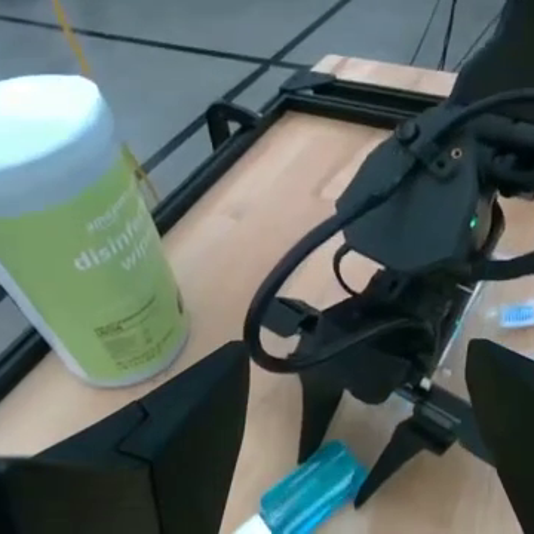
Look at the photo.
Operator: Along the approach direction, how far must the gripper still advance to reach the toothbrush at (522, 316)?
1. 177 mm
2. 269 mm
Robot: 2
Operator: What is the lateral distance, with direction, from the gripper tips to the toothbrush at (522, 316)?
1. left by 167 mm
2. right by 167 mm
Robot: 2
